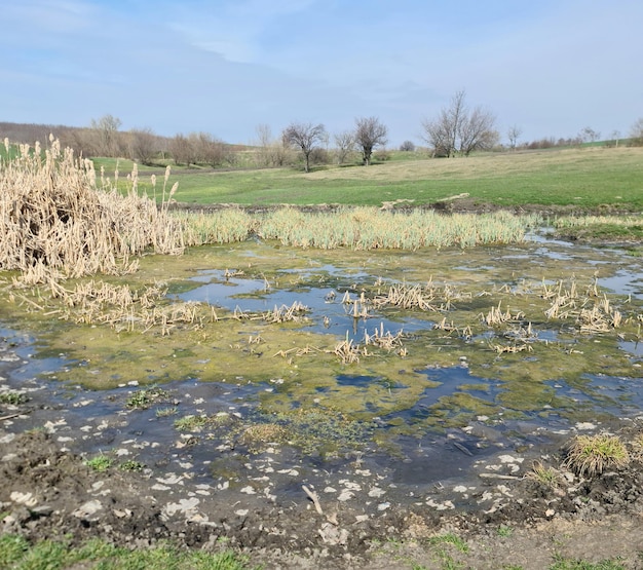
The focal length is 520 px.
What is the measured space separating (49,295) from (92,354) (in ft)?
15.4

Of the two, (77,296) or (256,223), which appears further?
(256,223)

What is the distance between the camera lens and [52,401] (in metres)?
6.66

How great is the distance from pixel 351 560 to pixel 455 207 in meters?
30.4

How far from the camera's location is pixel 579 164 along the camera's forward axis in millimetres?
51938

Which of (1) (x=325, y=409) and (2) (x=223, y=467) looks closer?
(2) (x=223, y=467)

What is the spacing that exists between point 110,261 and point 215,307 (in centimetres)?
548

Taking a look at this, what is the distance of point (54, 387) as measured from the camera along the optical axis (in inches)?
279

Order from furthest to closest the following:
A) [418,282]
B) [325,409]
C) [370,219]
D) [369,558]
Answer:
[370,219], [418,282], [325,409], [369,558]

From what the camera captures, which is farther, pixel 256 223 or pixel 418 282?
pixel 256 223

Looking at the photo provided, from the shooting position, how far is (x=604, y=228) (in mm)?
22750

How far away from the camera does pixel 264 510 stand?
456 cm

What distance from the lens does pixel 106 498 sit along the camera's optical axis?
15.2 feet

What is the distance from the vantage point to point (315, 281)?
46.3 ft

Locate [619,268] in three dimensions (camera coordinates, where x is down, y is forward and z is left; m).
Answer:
(-0.50, 15.84, -9.02)

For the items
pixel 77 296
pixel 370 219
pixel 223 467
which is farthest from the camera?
pixel 370 219

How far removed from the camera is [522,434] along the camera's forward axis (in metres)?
5.94

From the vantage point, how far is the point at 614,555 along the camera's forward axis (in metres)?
4.00

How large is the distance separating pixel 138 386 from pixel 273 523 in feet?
11.7

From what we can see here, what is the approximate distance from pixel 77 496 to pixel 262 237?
1841cm

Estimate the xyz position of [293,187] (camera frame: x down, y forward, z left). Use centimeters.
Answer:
(-934, 5016, 270)

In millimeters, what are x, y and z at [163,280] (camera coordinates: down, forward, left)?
(-109, 13859, 4170)

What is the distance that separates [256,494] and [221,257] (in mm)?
13933
